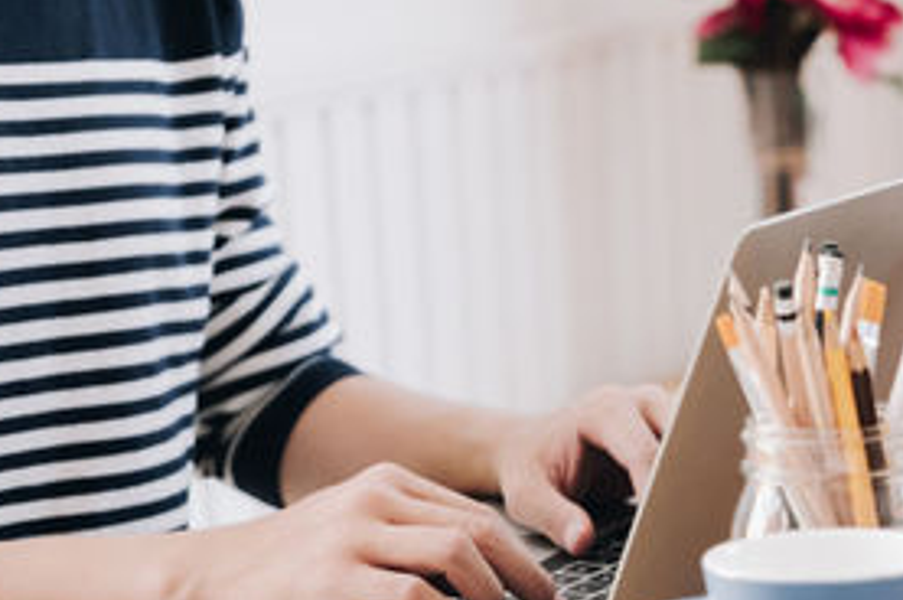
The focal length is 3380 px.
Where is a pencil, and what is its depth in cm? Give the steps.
Position in the image: (767, 415)
Endpoints: (722, 314), (816, 523)
Size in the image = √((816 − 722)² + (523 − 314)²) = 229 px
Real size ≈ 9.6 cm
Depth = focal length × real size ÷ size in the image = 3380 × 9.6 ÷ 229 = 141.7 cm
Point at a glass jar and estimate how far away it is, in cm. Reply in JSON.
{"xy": [829, 480], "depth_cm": 142.2}
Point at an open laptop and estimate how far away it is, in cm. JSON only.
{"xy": [709, 422], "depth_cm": 150.8}
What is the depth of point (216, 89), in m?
2.04
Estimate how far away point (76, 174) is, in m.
1.96
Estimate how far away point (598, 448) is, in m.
1.78
